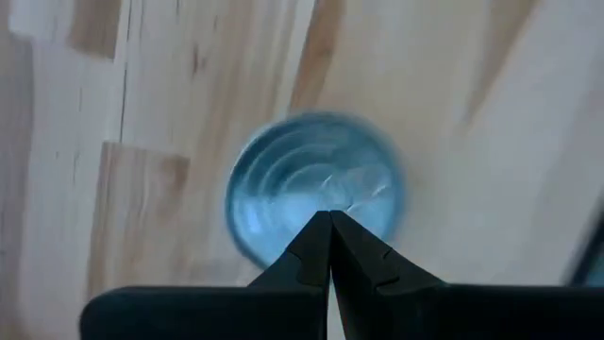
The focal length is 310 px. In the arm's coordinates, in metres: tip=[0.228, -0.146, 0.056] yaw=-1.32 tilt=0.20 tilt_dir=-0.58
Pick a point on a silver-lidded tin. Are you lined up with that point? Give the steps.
Silver-lidded tin: at (317, 164)
Spot straight below the gripper: (304, 182)
Gap right in the image ≈ 0.008 m
Gap up in the image ≈ 0.010 m
Image right, in the arm's axes = (cos(yaw), sin(yaw)) = (cos(-1.32), sin(-1.32)) = (0.248, -0.969)
Image up, in the arm's axes = (-sin(yaw), cos(yaw)) = (0.969, 0.248)
Move = gap right · image right + gap up · image up = 0.008 · (0.248, -0.969) + 0.010 · (0.969, 0.248) = (0.012, -0.005) m
Goal = tip + move = (0.228, -0.146) + (0.012, -0.005) = (0.240, -0.151) m
Distance to move = √(0.012² + (-0.005)²) = 0.013 m
Lined up (within 0.02 m)? 0.013 < 0.02, so yes
